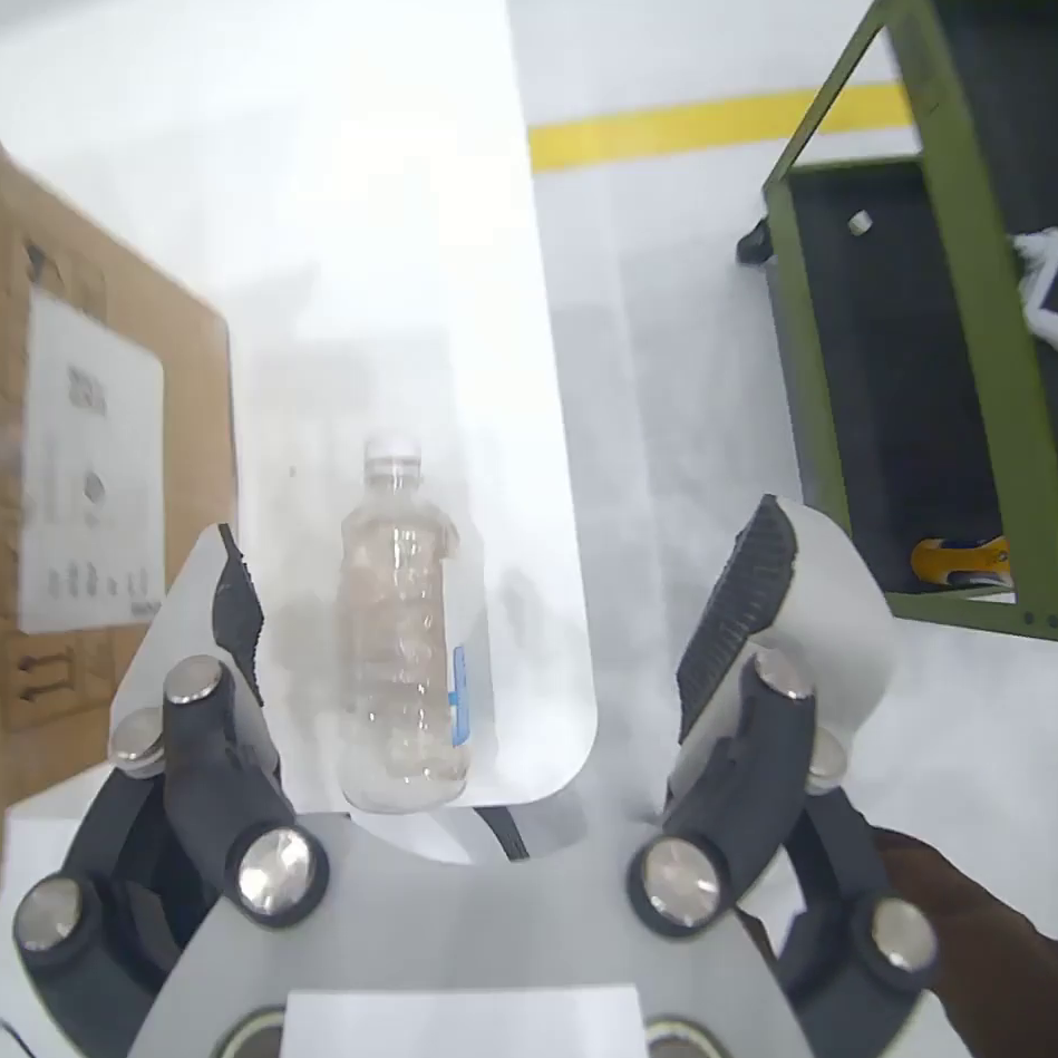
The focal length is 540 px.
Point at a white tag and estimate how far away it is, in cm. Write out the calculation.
Location: (91, 532)
Edges: (90, 628), (97, 323)
Size in the image = sqrt((97 - 90)**2 + (628 - 323)**2) = 305 px
True size ~ 12.6 cm
Depth = focal length * true size / size in the image = 540 * 12.6 / 305 = 22.3 cm
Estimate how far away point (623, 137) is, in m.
0.944
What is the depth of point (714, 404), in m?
0.901
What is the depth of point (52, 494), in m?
0.193
